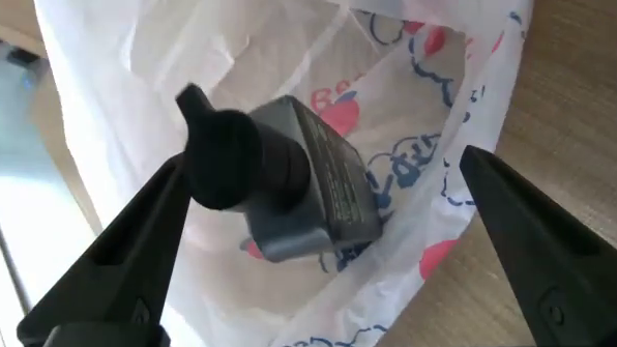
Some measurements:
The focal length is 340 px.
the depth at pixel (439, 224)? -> Roughly 0.152 metres.
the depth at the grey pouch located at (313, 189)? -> Roughly 0.127 metres.
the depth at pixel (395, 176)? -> Roughly 0.206 metres.
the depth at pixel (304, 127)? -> Roughly 0.136 metres.
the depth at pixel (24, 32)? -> Roughly 0.402 metres.
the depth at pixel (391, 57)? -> Roughly 0.219 metres.
